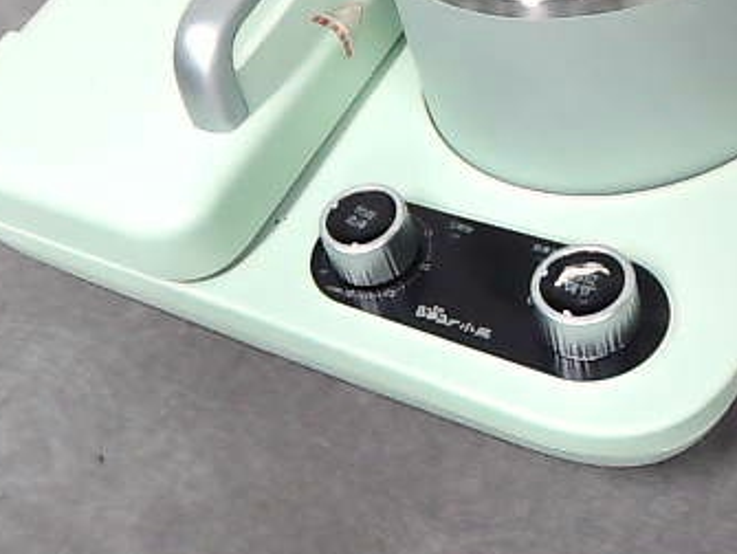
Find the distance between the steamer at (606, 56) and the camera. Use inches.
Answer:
12.4 inches.
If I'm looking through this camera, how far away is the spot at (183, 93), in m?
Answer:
0.384 meters.
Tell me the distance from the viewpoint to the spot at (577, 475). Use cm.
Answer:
35.7 centimeters.
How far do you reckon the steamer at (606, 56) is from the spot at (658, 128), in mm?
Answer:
37 millimeters.
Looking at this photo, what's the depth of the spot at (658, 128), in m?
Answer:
0.338 meters.
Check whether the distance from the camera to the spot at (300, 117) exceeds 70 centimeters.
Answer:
No.
